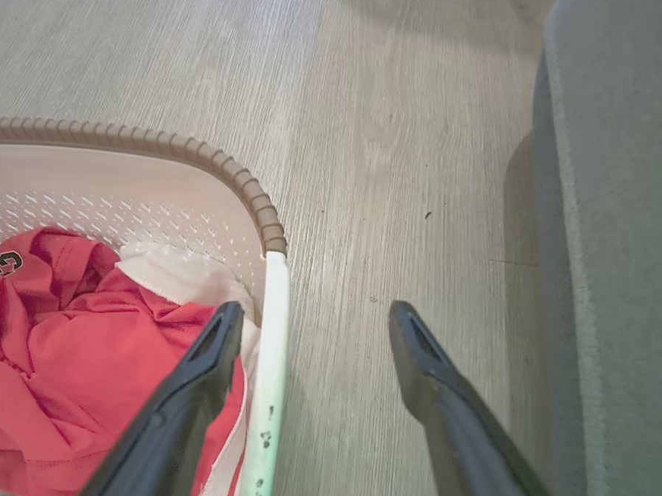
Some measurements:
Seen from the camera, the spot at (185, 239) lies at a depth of two hundred twenty-seven millimetres.
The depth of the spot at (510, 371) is two hundred seventy-six millimetres.
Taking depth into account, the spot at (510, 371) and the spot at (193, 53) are four hundred sixty-eight millimetres apart.
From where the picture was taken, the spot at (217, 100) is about three hundred ninety-one millimetres away.
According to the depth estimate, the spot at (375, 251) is three hundred nineteen millimetres from the camera.
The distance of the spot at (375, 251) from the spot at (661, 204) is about two hundred four millimetres.
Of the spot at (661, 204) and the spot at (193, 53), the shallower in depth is the spot at (661, 204).
